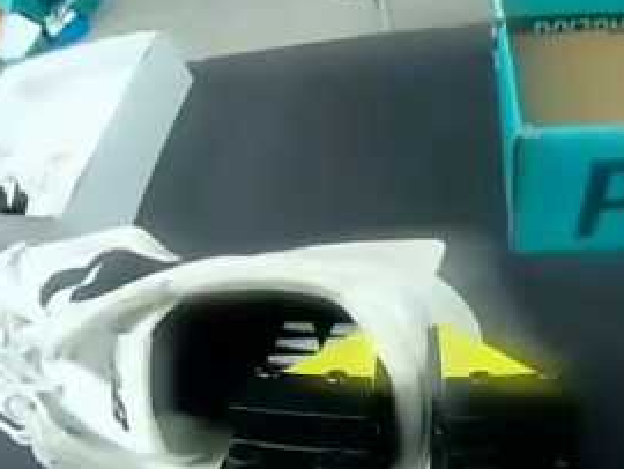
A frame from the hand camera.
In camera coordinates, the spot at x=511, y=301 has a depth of 369 millimetres.
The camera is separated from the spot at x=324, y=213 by 470 millimetres.
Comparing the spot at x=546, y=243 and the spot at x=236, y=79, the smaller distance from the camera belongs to the spot at x=546, y=243.
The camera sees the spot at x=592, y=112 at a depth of 412 millimetres.
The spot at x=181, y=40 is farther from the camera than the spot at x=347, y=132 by 1648 millimetres.
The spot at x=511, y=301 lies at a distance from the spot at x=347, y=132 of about 249 millimetres.
